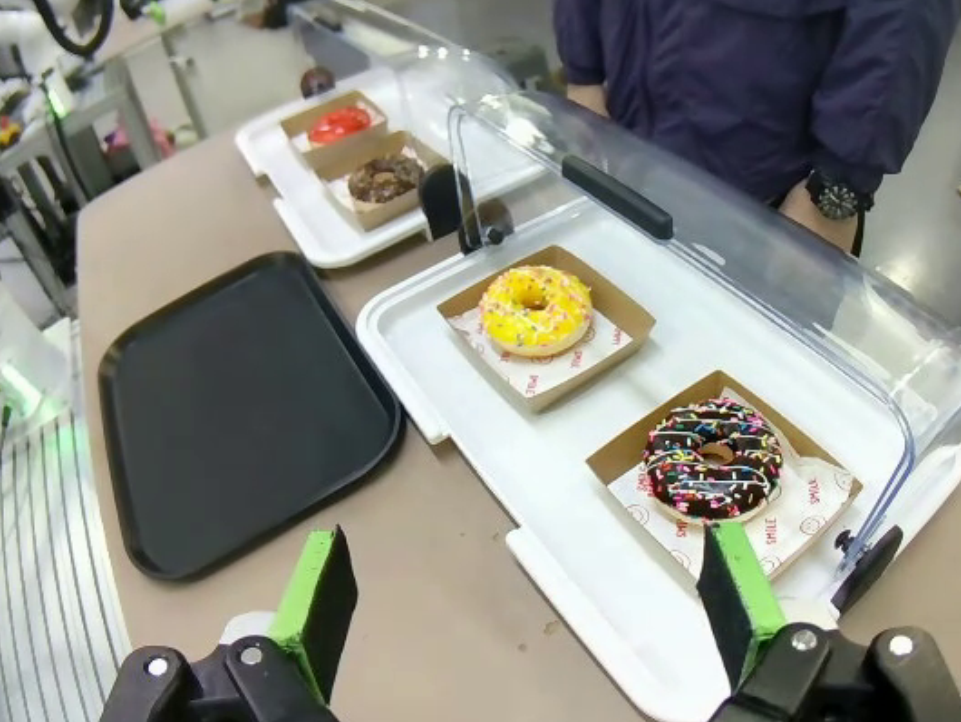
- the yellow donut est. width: 8.6 cm.
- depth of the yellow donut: 53.2 cm.
